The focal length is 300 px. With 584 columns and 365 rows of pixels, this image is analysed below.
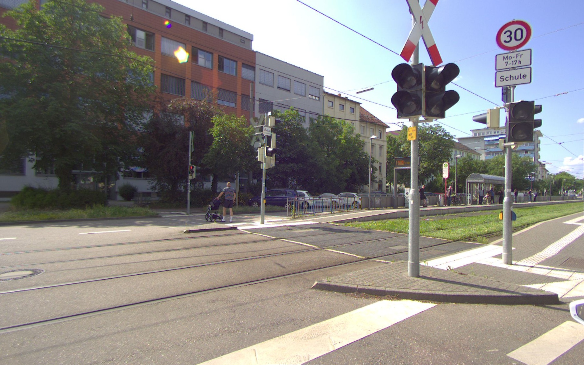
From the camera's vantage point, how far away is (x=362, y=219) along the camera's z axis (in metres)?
14.2

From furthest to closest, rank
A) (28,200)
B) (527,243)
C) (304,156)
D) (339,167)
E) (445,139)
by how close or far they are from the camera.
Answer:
(445,139), (339,167), (304,156), (28,200), (527,243)

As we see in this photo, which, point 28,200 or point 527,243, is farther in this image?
point 28,200

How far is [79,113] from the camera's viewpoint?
1804 centimetres

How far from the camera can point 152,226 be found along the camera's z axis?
10705 millimetres

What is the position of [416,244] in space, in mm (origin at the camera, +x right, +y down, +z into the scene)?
(3281, 1531, 8018)

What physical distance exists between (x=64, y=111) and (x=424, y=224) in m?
20.1

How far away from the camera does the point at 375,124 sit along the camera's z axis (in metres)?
64.6

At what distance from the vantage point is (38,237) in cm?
826

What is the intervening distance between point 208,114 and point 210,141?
6.64 ft

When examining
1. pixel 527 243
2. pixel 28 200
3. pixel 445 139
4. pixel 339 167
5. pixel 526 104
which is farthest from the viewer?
pixel 445 139

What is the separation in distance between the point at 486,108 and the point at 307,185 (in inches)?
1094

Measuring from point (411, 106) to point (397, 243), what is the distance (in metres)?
4.73

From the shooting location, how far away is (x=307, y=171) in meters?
30.3

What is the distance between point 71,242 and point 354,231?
8.06 metres

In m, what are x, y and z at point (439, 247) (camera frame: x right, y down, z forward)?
(3.63, 1.50, 7.46)

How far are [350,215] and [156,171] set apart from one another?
15458 mm

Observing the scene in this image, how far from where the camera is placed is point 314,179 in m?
33.8

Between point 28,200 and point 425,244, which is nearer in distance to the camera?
point 425,244

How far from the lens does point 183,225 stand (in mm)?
10575

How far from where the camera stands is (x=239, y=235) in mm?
9005

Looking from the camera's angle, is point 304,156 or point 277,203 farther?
point 304,156

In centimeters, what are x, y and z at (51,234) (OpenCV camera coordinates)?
(-722, 142, 892)
